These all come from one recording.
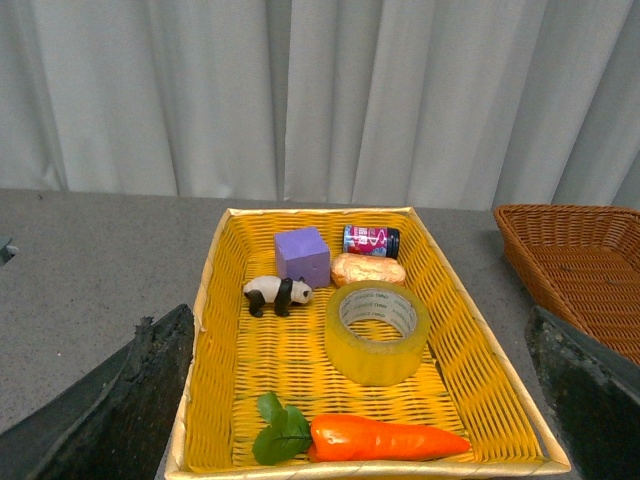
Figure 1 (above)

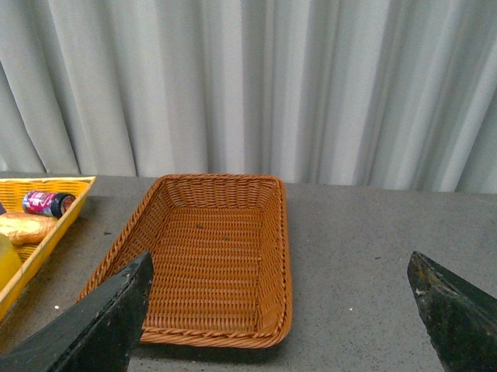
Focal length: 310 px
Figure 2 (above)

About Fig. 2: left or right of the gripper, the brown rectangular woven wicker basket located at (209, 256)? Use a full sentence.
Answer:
Horizontally, the brown rectangular woven wicker basket located at (209, 256) is offset from the gripper to the left.
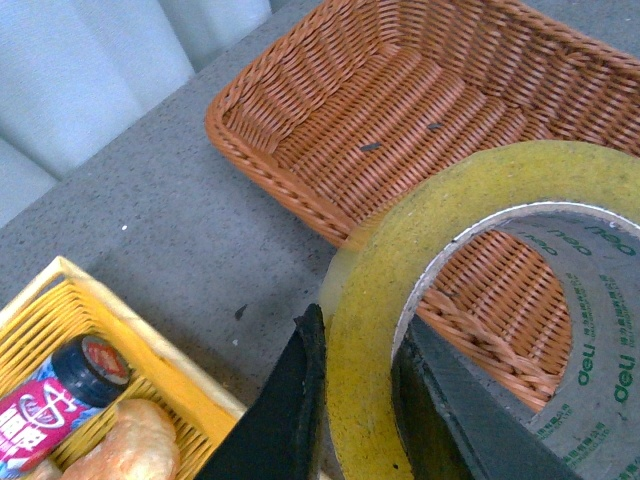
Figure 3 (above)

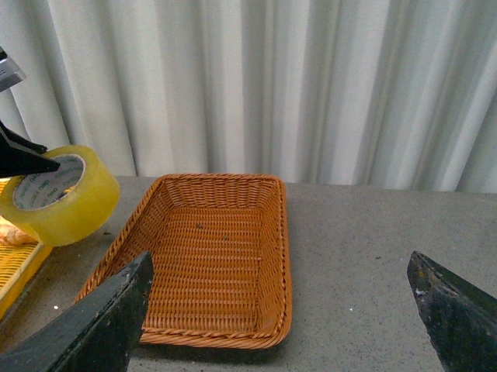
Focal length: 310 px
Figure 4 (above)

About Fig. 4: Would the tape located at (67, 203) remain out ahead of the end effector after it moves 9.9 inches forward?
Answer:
No
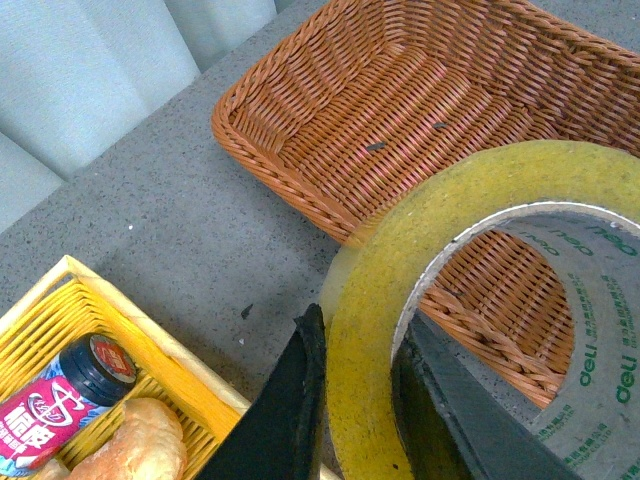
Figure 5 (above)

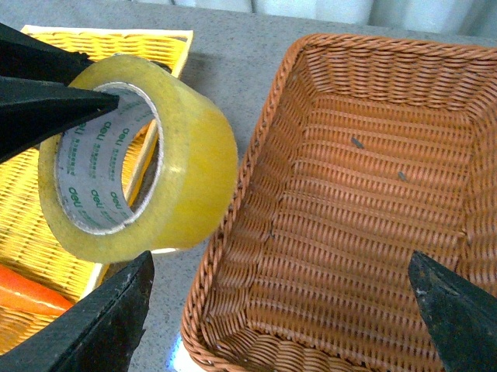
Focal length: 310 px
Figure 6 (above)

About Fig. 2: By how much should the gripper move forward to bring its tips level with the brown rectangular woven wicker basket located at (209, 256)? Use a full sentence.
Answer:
Depth-wise, along the approach, the brown rectangular woven wicker basket located at (209, 256) lies in front of the fingers by 11.5 inches.
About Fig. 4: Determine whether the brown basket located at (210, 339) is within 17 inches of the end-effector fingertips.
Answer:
Yes
